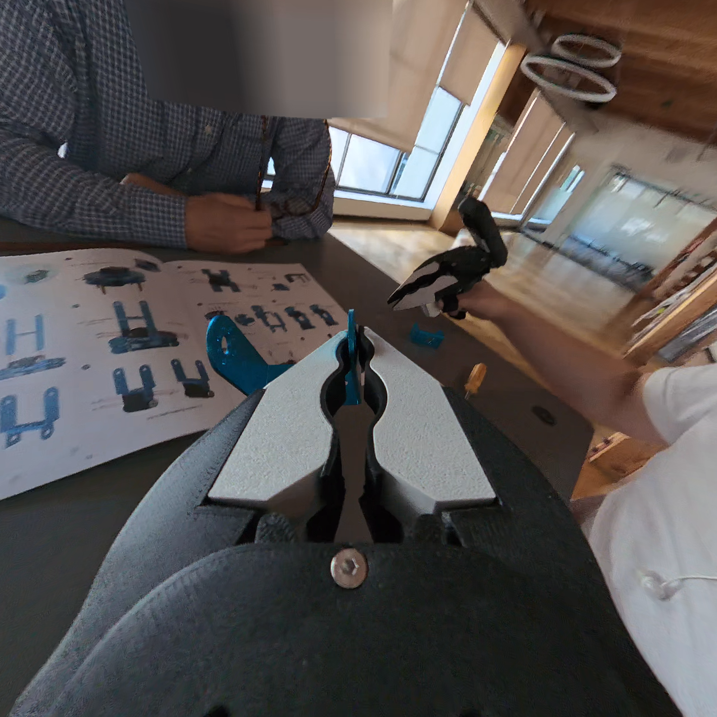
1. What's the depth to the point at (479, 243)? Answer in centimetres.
Looks like 44.9 centimetres.
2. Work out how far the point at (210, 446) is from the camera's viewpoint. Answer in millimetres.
I'd estimate 77 millimetres.
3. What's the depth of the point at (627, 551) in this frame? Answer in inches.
Maybe 10.5 inches.
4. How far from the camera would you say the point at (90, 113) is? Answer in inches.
Depth: 15.9 inches.
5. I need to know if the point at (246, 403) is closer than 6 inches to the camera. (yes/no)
yes
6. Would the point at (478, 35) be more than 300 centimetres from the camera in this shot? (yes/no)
yes
